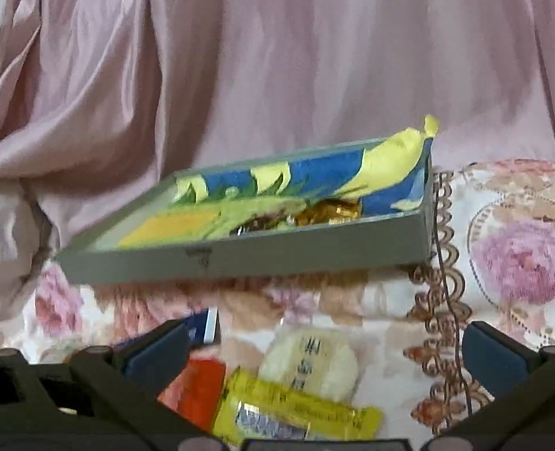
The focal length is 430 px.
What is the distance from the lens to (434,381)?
25.4 cm

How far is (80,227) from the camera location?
56.1 cm

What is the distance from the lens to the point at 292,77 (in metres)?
0.597

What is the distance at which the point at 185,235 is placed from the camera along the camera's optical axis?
435mm

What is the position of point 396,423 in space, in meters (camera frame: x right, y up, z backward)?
(0.072, -0.125, -0.239)

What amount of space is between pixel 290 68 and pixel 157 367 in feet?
1.828

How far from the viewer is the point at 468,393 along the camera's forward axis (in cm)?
23.5

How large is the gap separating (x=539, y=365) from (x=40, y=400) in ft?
0.346

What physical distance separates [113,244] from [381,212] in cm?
29.7

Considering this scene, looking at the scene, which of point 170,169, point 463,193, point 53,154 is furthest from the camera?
point 170,169

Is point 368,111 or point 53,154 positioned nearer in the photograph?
point 53,154

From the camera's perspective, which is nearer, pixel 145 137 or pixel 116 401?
pixel 116 401

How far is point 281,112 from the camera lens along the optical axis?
2.046 feet

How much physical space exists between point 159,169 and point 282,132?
193 millimetres

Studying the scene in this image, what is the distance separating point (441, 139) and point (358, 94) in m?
0.145

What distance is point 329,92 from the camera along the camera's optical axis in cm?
57.8

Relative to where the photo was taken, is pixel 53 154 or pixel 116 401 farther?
pixel 53 154

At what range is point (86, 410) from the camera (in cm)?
7.9

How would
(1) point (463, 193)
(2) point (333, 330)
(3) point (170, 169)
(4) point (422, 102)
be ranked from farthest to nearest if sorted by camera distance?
(3) point (170, 169) > (4) point (422, 102) > (1) point (463, 193) > (2) point (333, 330)

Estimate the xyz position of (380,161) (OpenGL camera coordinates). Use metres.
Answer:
(0.117, 0.073, -0.474)

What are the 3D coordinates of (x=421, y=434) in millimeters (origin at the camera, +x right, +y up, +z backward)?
(84, -127, -226)

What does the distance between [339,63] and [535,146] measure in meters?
0.316

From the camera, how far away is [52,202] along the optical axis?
0.551 meters
